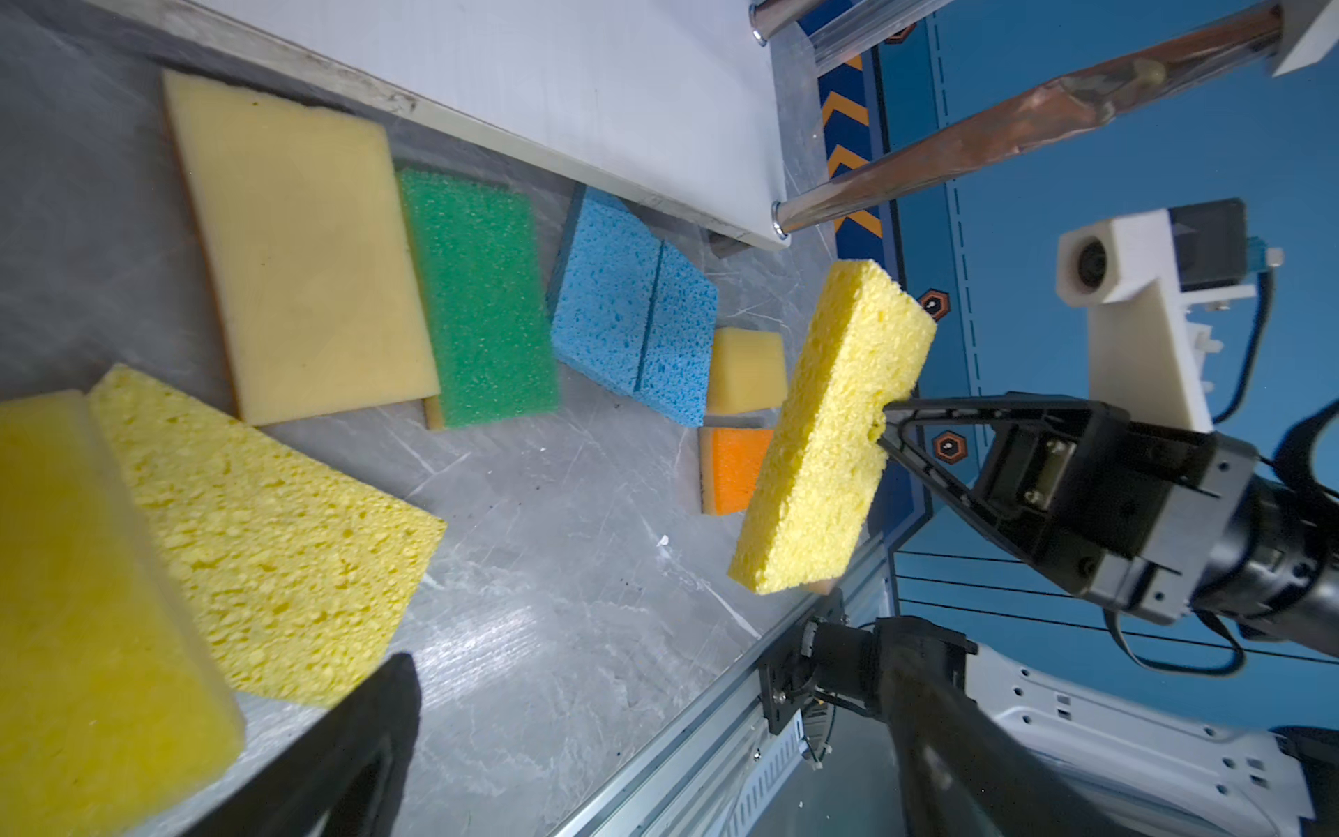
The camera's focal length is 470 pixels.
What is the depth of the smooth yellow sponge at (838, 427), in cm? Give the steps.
Actual size ≈ 12.3 cm
Edges: (784, 588), (889, 277)
Size in the image = sqrt((889 - 784)^2 + (588 - 277)^2) = 328 px
Depth = focal length * actual size / size in the image = 470 * 12.3 / 328 = 17.6 cm
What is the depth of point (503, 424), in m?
0.264
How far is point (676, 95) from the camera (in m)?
0.305
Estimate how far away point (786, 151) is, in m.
0.598
